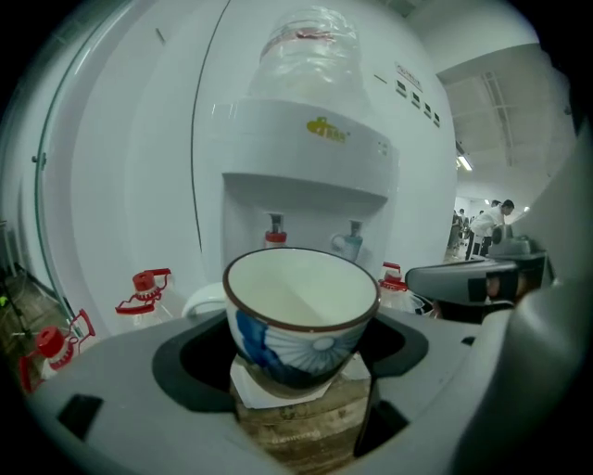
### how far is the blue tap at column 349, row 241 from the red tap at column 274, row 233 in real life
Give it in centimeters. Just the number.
10.2

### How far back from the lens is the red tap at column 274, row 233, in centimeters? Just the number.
15.9

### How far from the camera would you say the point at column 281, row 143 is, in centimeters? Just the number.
14.0

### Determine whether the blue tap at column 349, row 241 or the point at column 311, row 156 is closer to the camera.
point at column 311, row 156

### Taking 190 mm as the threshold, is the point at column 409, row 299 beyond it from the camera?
Yep

